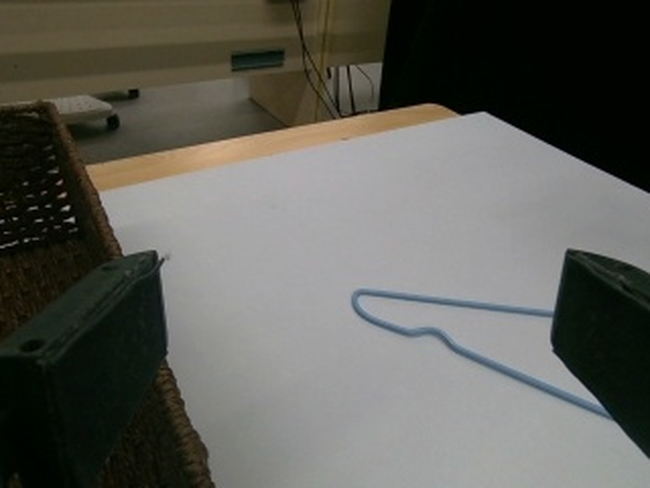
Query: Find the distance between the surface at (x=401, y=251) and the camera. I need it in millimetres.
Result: 413
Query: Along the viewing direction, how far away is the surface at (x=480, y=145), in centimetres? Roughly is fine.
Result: 62
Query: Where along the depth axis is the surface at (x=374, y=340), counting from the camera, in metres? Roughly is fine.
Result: 0.33
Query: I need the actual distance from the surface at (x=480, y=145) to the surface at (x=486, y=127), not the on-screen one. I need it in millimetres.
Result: 74
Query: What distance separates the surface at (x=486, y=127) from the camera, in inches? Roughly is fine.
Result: 27
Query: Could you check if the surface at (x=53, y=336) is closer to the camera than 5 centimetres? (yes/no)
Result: no
